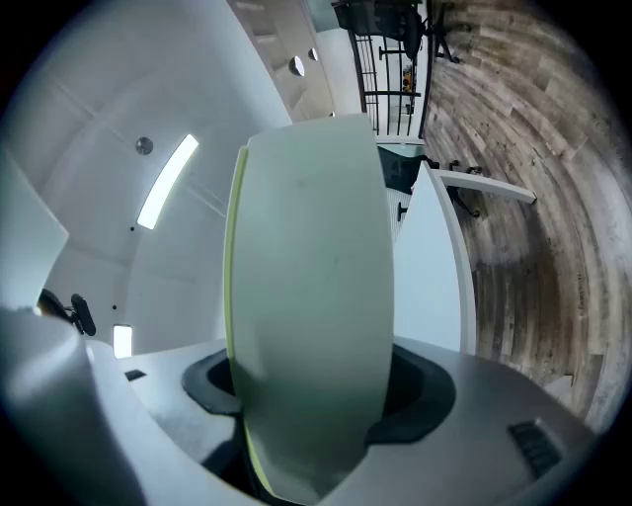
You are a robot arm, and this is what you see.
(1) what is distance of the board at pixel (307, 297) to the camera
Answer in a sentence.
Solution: Looking through the camera, the board at pixel (307, 297) is about 56 millimetres away.
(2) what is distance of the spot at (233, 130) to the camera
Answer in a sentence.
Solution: Looking through the camera, the spot at (233, 130) is about 1976 millimetres away.
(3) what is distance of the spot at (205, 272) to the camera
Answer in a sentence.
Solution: Looking through the camera, the spot at (205, 272) is about 2004 millimetres away.
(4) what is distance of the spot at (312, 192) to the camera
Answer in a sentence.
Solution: Looking through the camera, the spot at (312, 192) is about 58 millimetres away.
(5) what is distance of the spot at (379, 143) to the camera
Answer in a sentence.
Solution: Looking through the camera, the spot at (379, 143) is about 1909 millimetres away.
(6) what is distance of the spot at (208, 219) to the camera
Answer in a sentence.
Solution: Looking through the camera, the spot at (208, 219) is about 2101 millimetres away.
